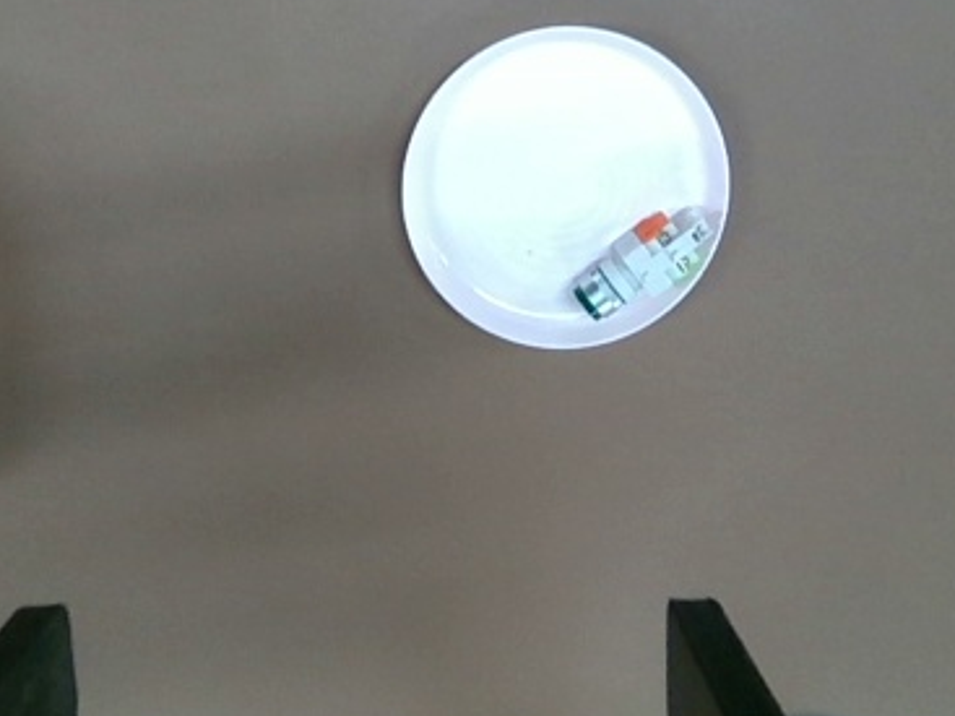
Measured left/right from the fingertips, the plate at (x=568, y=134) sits 89 mm to the right.
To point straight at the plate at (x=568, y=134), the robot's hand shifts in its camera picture up.
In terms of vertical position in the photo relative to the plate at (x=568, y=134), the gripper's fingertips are further down.
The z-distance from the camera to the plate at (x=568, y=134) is 576 mm.
